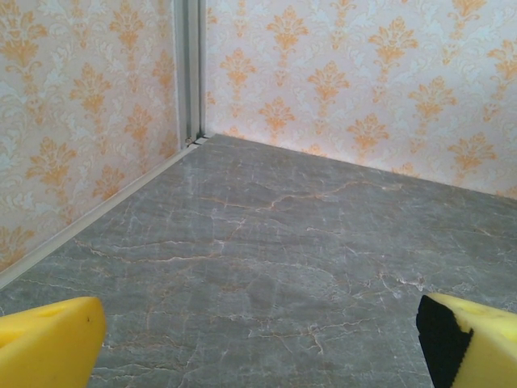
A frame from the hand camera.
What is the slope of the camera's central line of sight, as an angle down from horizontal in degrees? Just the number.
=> 32
